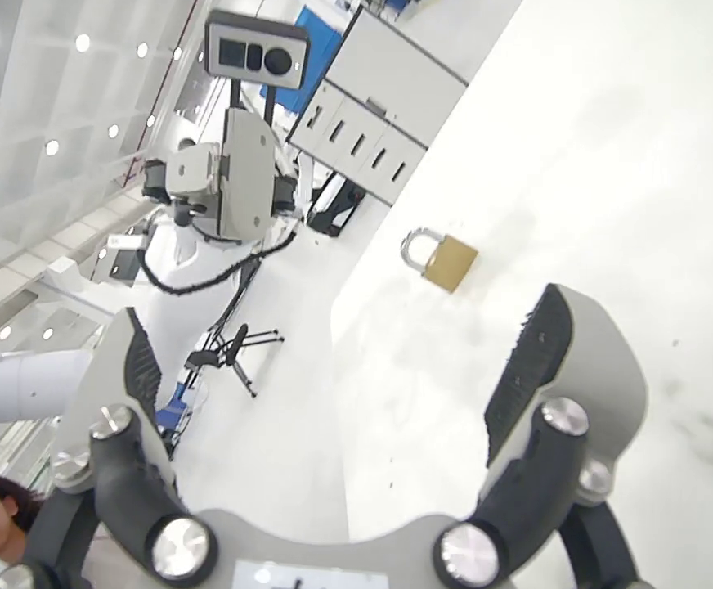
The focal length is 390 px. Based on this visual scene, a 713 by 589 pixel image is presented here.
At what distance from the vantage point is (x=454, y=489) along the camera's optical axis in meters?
0.254

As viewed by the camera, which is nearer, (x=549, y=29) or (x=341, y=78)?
(x=549, y=29)

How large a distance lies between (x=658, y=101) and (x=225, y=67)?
0.263m

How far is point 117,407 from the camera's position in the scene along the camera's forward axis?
0.080 meters

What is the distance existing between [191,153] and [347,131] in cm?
183.0

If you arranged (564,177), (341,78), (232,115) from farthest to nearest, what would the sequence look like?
(341,78) → (564,177) → (232,115)

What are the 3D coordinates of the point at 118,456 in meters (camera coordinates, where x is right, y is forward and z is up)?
(-0.047, 0.072, -0.032)

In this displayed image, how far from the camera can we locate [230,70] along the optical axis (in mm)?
243

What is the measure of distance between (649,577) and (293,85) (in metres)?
0.308

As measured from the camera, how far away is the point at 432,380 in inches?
12.83

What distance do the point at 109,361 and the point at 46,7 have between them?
15.491 feet

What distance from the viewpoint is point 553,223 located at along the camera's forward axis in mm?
280

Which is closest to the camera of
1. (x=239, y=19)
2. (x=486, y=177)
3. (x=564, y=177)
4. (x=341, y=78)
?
(x=239, y=19)

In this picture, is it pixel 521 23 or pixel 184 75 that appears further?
pixel 184 75

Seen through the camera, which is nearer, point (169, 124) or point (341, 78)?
point (341, 78)

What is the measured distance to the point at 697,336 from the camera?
17.0 cm

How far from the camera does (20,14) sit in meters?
2.768

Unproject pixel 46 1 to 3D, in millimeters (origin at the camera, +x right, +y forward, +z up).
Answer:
(-2714, 2944, 2608)

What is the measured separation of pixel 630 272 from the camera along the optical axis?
0.212 m

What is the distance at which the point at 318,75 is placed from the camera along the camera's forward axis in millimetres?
1923

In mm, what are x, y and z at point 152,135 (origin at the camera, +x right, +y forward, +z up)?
(-2927, 5296, 2316)

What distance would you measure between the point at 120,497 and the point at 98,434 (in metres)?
0.016

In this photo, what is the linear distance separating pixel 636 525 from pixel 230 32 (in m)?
0.319
